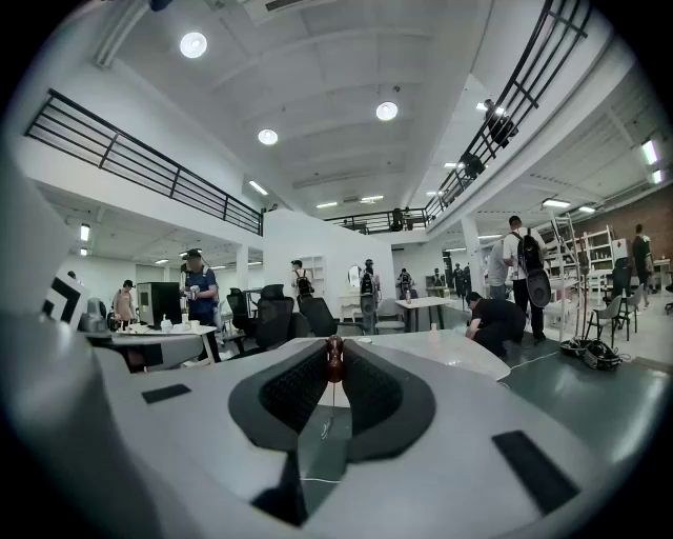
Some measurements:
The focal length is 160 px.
point (410, 261) depth from viewpoint (m) ... 5.55
sensor-to-point (277, 159) distance (m) ... 5.37
sensor-to-point (315, 225) distance (m) ... 4.39
